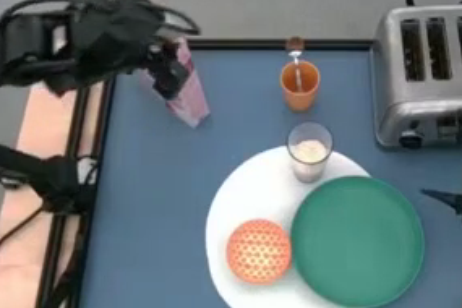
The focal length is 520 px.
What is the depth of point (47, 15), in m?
0.60
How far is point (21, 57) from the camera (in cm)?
56.5
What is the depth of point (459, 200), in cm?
85.8
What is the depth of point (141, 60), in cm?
71.8
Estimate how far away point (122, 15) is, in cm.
59.2
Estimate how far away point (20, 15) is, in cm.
58.5
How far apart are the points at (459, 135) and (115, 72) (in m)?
0.57
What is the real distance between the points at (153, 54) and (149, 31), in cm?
11.3
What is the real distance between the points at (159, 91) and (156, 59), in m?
0.05
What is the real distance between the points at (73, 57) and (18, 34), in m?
0.06
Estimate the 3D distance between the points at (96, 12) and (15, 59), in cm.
10.1
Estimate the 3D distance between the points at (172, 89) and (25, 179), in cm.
34.3
